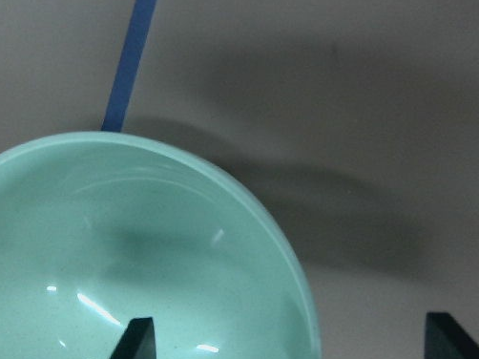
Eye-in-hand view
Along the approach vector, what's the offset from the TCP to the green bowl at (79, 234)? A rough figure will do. 0.04 meters.
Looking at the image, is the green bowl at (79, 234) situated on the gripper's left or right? Left.
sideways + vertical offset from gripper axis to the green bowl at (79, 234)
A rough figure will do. 0.09 meters left, 0.02 meters up.
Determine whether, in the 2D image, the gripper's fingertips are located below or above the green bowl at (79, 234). Below.
